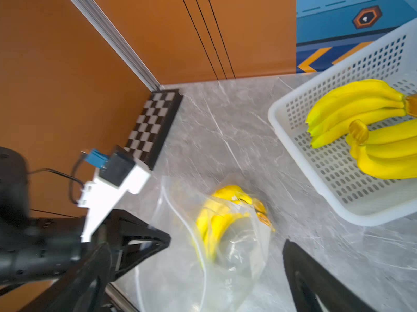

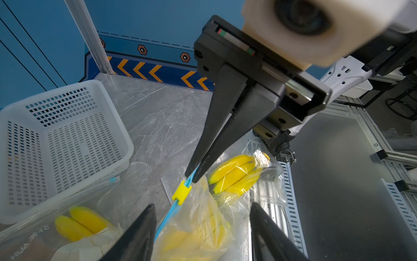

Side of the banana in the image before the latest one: right.
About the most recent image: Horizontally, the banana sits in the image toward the left.
